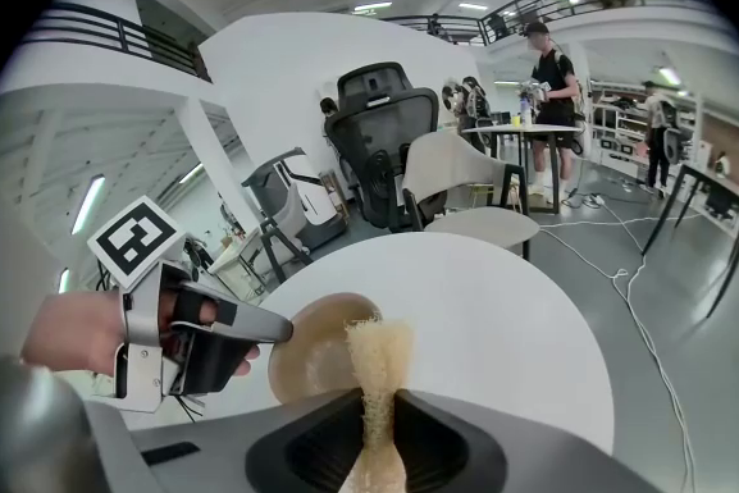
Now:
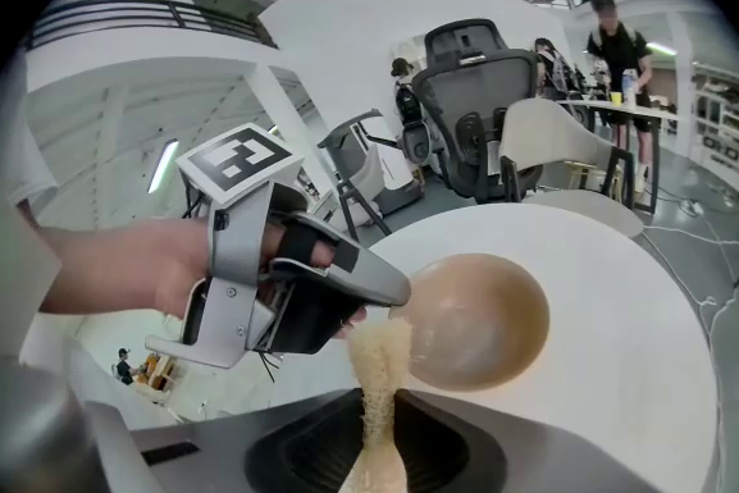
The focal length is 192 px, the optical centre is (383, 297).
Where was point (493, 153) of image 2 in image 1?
[400, 185]
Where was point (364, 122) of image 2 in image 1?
[287, 160]
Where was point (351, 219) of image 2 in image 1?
[275, 258]
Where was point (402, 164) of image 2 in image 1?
[325, 200]
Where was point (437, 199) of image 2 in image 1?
[359, 230]
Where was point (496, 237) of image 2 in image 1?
[378, 267]
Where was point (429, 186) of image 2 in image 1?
[354, 218]
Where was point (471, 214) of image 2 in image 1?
[361, 249]
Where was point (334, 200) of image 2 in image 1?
[259, 239]
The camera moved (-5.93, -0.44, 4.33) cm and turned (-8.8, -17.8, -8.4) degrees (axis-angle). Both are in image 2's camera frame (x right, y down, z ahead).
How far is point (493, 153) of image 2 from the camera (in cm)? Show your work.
In image 1: (400, 185)
Lens distortion: too large to triangulate
Depth ≈ 66.4 cm
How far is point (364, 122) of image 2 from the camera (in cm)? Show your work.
In image 1: (287, 160)
Lens distortion: too large to triangulate
Depth ≈ 142.0 cm
